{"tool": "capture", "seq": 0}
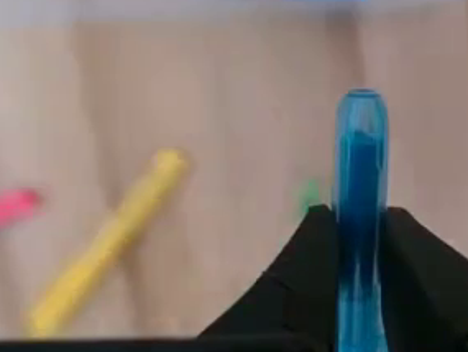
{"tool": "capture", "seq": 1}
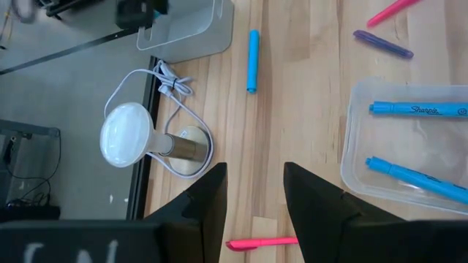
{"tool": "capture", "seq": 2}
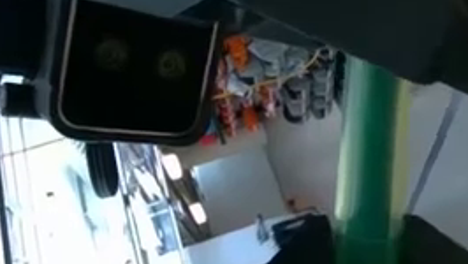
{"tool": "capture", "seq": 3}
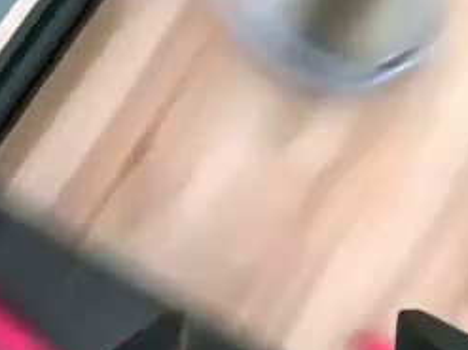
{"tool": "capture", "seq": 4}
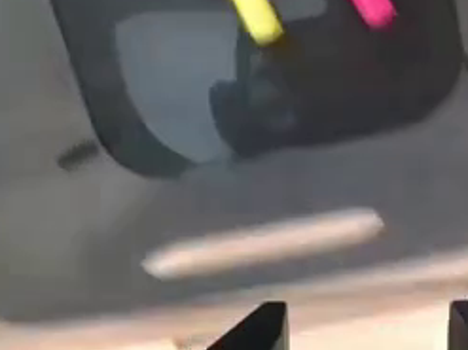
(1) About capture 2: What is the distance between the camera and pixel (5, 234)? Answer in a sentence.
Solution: Pixel (5, 234) has a depth from the camera of 3503 mm.
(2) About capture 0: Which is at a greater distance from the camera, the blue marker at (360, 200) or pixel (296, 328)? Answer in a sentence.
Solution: Out of the blue marker at (360, 200) and pixel (296, 328), the one further from the camera is the blue marker at (360, 200).
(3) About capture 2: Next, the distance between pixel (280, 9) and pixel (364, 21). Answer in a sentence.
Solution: The direct distance between pixel (280, 9) and pixel (364, 21) works out to 14 mm.
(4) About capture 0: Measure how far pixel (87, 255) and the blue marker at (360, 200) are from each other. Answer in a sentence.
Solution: Measured point to point, pixel (87, 255) and the blue marker at (360, 200) are 215 mm apart.
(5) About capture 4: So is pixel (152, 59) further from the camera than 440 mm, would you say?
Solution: No.
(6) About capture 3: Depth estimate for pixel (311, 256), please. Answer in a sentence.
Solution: Pixel (311, 256) lies at roughly 310 mm from the camera.
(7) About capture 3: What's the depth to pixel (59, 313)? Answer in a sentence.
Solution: Pixel (59, 313) sits 302 mm from the camera.
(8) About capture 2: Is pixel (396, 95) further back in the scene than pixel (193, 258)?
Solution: No.
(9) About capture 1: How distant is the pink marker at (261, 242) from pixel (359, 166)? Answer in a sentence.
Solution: Pixel (359, 166) and the pink marker at (261, 242) are 185 mm apart.
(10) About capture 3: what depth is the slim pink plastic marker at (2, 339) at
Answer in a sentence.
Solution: From the lens, the slim pink plastic marker at (2, 339) is about 295 mm away.
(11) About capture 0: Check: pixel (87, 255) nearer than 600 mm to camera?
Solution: Yes.
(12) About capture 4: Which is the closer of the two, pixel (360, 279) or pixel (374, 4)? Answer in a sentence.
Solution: The nearer to the camera, of pixel (360, 279) and pixel (374, 4), is pixel (374, 4).
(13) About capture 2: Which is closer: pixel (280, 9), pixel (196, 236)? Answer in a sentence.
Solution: Between pixel (280, 9) and pixel (196, 236), the one that comes first in depth is pixel (280, 9).
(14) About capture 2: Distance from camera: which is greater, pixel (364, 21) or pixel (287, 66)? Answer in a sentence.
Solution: Checking pixel (364, 21) against pixel (287, 66), the farther from the camera turns out to be pixel (287, 66).
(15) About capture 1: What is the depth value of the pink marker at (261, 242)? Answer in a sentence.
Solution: The pink marker at (261, 242) appears at a camera distance of 366 mm.
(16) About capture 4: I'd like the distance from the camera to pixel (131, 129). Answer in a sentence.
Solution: Pixel (131, 129) is at a depth of 210 mm.
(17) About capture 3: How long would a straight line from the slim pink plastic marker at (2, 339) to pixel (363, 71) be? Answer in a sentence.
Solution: The slim pink plastic marker at (2, 339) and pixel (363, 71) sit about 228 mm from each other.
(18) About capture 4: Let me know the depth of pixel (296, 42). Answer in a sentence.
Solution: Pixel (296, 42) sits 192 mm from the camera.
